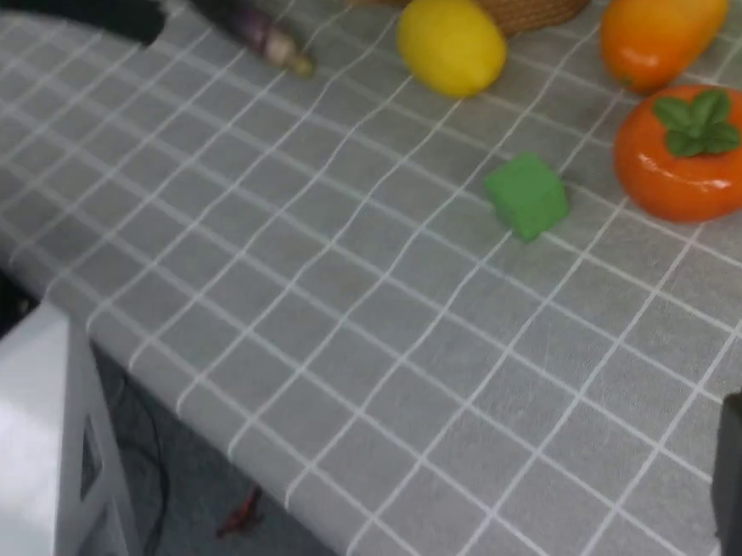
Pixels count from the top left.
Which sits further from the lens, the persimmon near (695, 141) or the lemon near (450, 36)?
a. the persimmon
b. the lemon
b.
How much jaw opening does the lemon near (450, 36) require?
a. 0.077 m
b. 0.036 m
a.
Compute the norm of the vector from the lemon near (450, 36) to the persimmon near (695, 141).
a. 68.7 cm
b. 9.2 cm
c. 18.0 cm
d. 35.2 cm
c.
